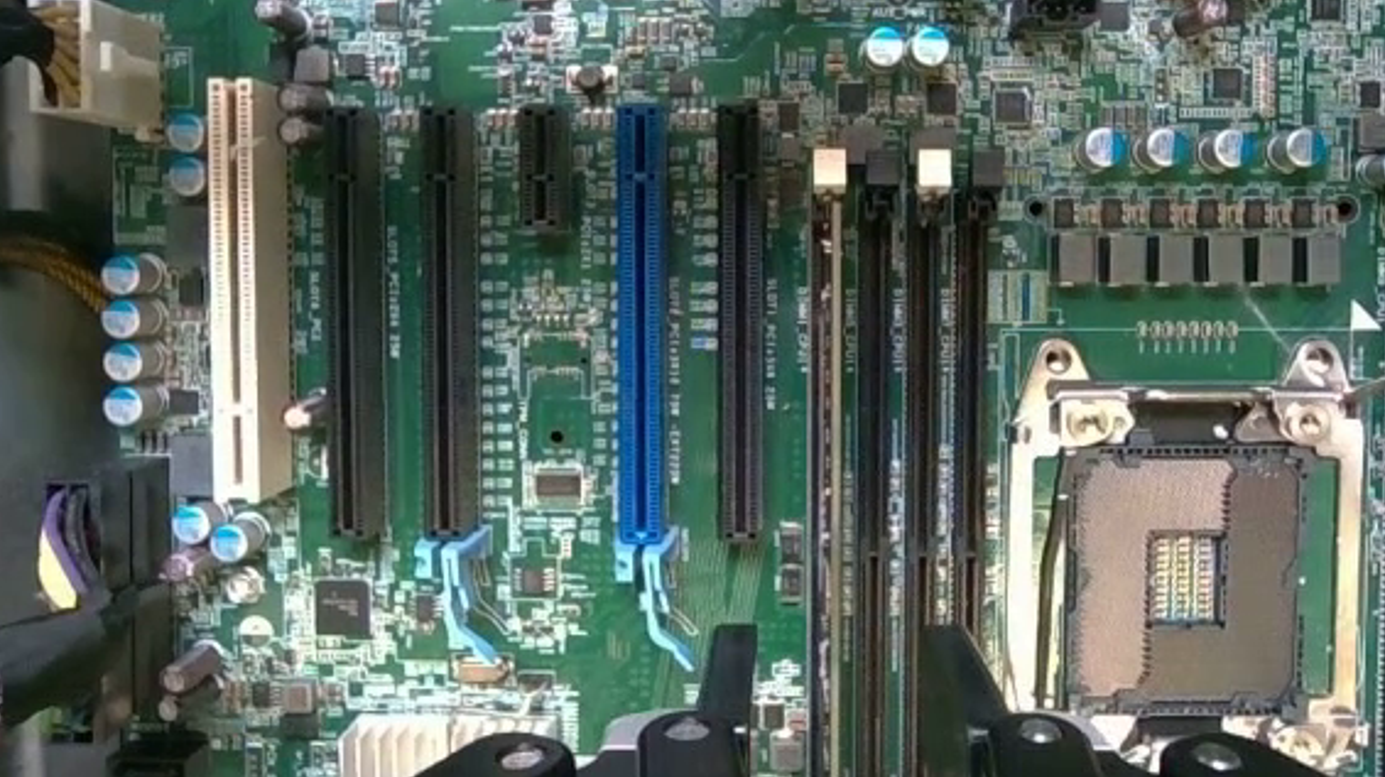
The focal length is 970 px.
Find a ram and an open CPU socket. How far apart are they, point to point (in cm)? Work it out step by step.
Ram: pixel (824, 432), depth ≈ 20.7 cm
Open CPU socket: pixel (1185, 562), depth ≈ 20.7 cm
Difference across the image ≈ 8.3 cm
Depth difference = 20.7 - 20.7 = 0.0 cm
Total distance = √(difference across the image² + depth difference²) = √(8.3² + 0.0²) = 8.3 cm
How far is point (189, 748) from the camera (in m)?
0.207
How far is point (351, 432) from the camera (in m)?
0.202
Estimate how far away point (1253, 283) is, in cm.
20.1
